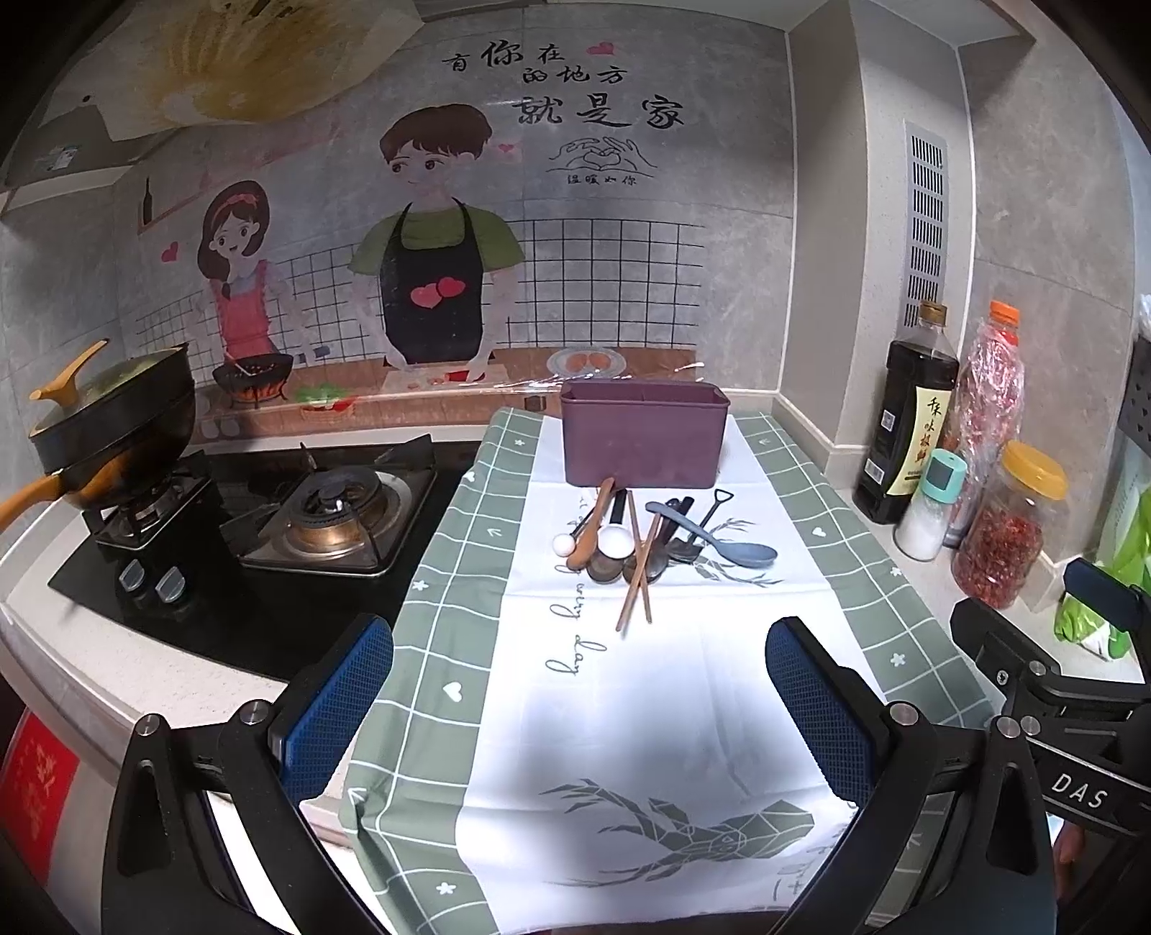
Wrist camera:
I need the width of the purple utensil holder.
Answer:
0.181m.
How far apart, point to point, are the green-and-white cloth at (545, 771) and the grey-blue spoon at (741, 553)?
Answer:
0.273m.
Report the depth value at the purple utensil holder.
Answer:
0.484m.
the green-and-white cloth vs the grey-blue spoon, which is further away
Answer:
The grey-blue spoon.
